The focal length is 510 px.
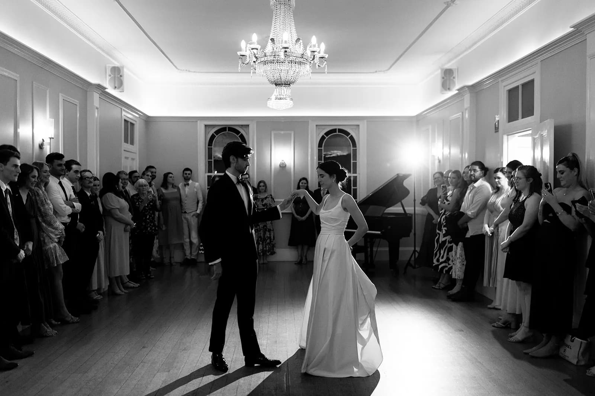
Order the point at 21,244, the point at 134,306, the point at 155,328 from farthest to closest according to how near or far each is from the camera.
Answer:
the point at 134,306 > the point at 155,328 > the point at 21,244

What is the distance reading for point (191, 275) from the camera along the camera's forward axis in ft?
27.6

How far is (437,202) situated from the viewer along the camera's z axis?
836 cm

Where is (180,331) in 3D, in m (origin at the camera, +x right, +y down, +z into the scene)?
(-1.15, 1.31, 5.03)

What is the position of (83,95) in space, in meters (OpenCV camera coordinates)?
(-2.96, -1.42, 7.06)

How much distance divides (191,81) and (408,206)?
513cm

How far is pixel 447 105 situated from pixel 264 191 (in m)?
3.74

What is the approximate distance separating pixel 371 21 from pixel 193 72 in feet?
13.8

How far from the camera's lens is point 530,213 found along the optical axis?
453cm

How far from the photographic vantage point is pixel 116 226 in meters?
6.56

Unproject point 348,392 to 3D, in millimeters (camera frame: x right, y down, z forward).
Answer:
(343, 1316, 3447)

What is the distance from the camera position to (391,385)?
3.60 metres

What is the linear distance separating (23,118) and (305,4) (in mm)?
3370

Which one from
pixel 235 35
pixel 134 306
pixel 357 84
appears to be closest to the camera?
pixel 134 306

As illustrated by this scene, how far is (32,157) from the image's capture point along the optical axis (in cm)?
550

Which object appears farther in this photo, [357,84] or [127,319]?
[357,84]

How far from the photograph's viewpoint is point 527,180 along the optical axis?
465 cm

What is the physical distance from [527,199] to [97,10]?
5.29 meters

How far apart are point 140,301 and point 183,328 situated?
4.89 ft

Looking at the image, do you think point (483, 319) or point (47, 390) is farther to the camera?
point (483, 319)

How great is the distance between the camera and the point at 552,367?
155 inches

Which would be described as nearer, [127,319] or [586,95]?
[586,95]

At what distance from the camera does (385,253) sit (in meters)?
10.5
